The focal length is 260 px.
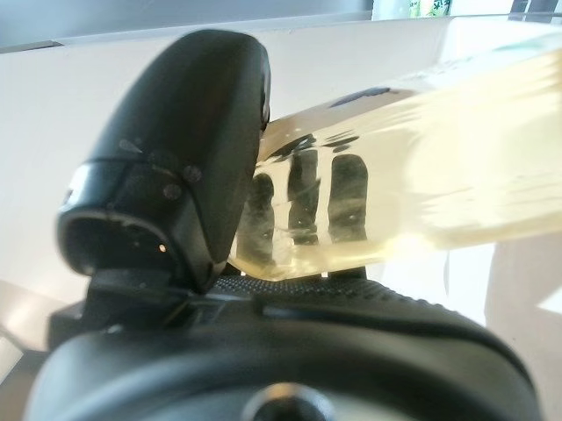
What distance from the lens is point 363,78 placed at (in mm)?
228

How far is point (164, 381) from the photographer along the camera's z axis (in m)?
0.04

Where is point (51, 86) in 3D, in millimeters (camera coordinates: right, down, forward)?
(-208, -121, 261)

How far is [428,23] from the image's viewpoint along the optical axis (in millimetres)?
207

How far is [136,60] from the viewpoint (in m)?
0.24

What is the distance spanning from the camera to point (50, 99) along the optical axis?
0.27 metres

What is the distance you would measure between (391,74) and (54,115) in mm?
324

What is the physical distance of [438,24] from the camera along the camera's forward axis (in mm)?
204

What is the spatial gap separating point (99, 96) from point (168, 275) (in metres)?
0.28

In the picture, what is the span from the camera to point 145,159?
0.05 meters

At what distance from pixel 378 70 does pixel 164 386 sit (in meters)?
0.26

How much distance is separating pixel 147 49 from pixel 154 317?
260 millimetres

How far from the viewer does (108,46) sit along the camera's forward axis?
9.48 inches

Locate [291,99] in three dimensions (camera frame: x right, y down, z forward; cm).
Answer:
(2.8, -10.1, 24.5)
